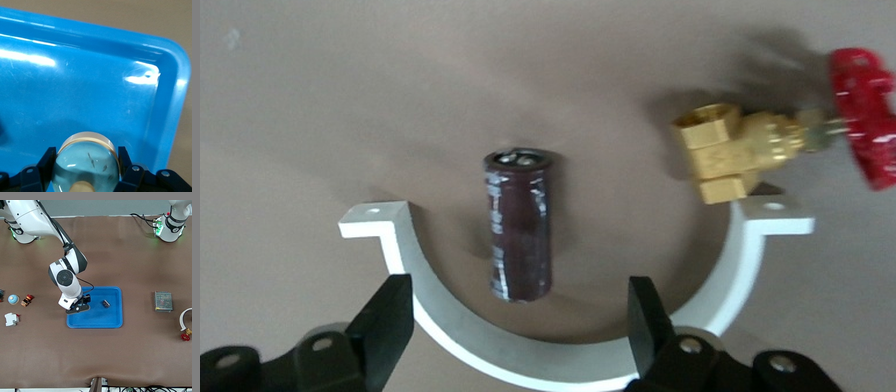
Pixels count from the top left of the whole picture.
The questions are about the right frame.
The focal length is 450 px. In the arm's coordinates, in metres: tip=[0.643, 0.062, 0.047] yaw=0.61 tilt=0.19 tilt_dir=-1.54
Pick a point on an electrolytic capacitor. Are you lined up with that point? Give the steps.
Electrolytic capacitor: at (517, 223)
Spot straight below the gripper: (529, 267)
Offset right in the picture: about -0.005 m
Offset up in the picture: about 0.021 m
Picture right, in the arm's axes = (cos(yaw), sin(yaw)) = (cos(0.61), sin(0.61)) = (0.820, 0.573)
Picture up, in the arm's axes = (-sin(yaw), cos(yaw)) = (-0.573, 0.820)
Move = offset right * picture right + offset up * picture up = -0.005 * (0.820, 0.573) + 0.021 * (-0.573, 0.820) = (-0.016, 0.014) m
New position = tip + move = (0.643, 0.062) + (-0.016, 0.014) = (0.627, 0.076) m
Length of the move = sqrt((-0.016)^2 + 0.014^2) = 0.021 m
Lined up (within 0.02 m)? 0.021 >= 0.02, so no
